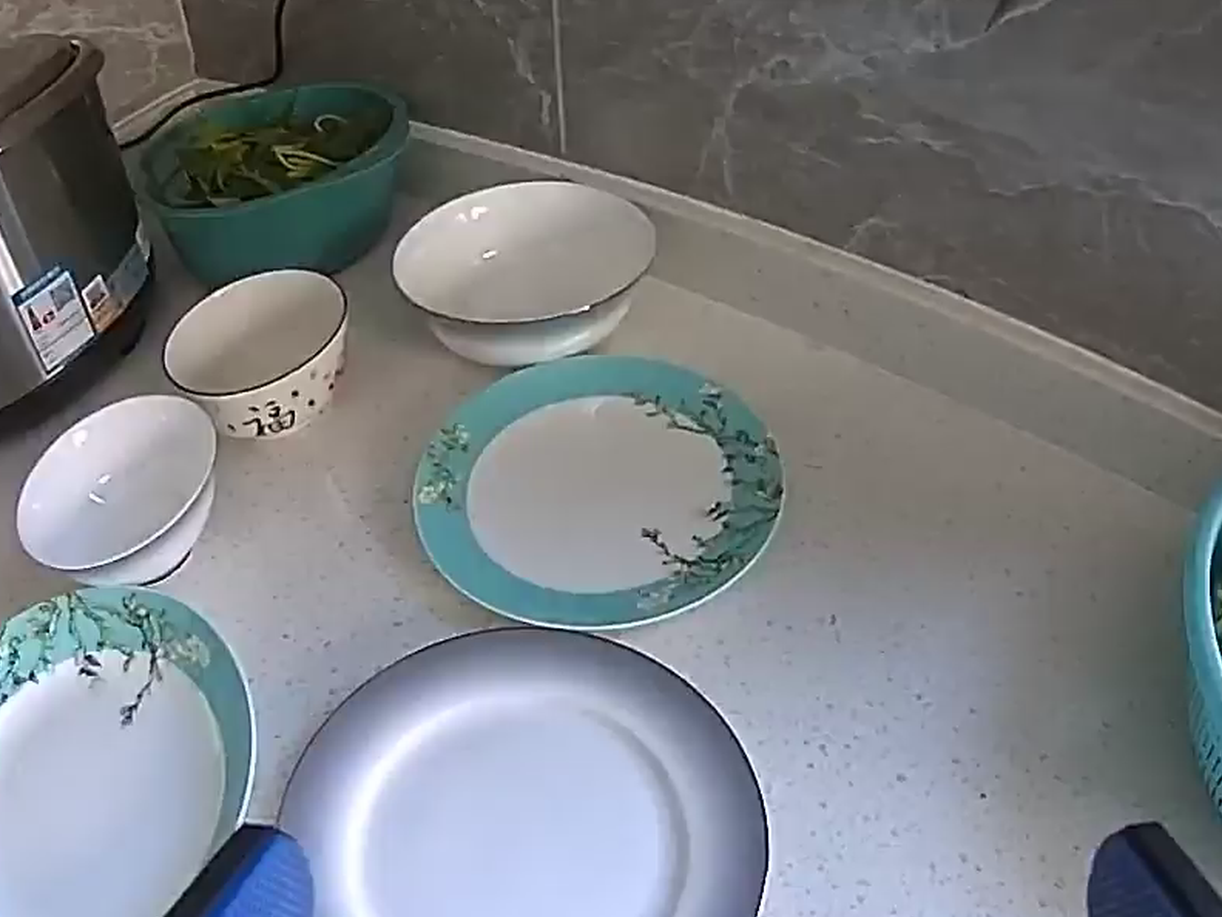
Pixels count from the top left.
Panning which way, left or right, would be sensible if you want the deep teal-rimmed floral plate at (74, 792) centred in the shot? left
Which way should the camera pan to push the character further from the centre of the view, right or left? right
